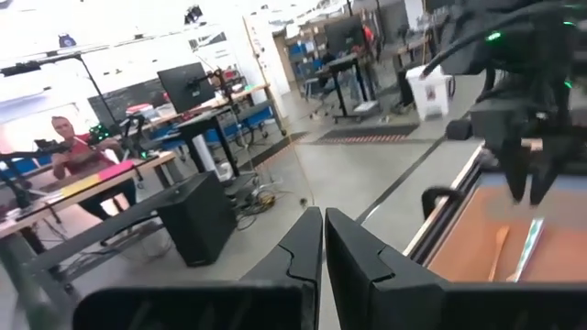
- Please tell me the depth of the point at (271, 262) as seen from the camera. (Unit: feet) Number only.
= 0.2
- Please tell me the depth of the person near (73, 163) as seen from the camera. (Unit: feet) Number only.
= 8.4
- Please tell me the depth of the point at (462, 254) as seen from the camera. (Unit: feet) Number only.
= 1.5
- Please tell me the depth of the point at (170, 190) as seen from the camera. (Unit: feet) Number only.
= 7.9
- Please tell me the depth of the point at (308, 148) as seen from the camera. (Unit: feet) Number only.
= 13.5
